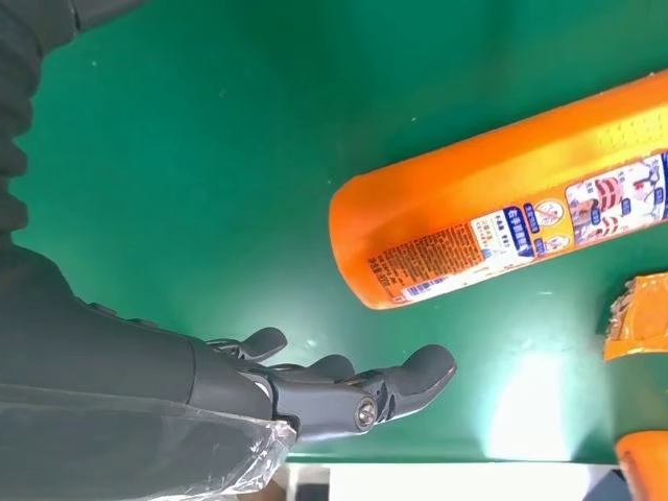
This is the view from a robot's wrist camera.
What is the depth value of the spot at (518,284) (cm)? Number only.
40

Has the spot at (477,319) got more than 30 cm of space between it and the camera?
yep

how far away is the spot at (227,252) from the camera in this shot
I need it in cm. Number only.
39

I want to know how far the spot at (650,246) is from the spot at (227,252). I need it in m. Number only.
0.35

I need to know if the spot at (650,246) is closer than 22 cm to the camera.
nope

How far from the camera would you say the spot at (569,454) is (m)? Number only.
0.64

